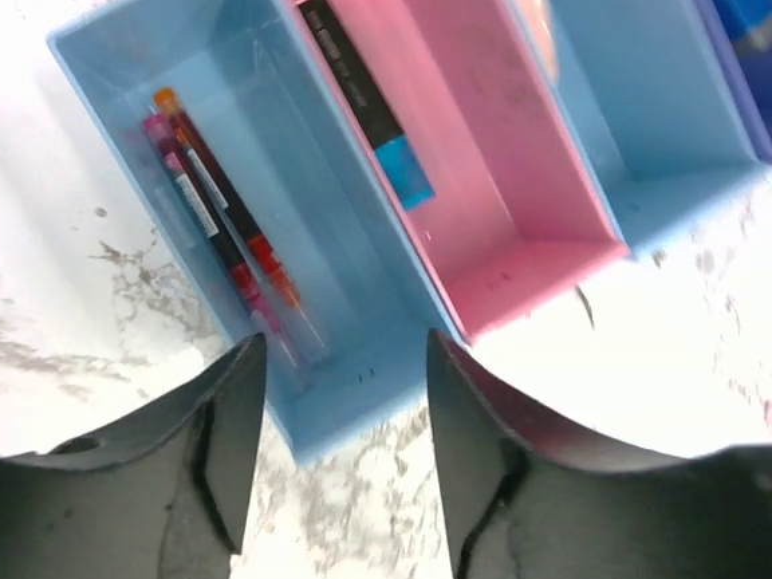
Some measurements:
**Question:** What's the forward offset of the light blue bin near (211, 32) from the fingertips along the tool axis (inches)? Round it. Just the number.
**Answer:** 6

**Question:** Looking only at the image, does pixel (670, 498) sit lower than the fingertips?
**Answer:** yes

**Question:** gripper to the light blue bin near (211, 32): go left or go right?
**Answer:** left

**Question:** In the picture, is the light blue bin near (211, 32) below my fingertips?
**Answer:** no

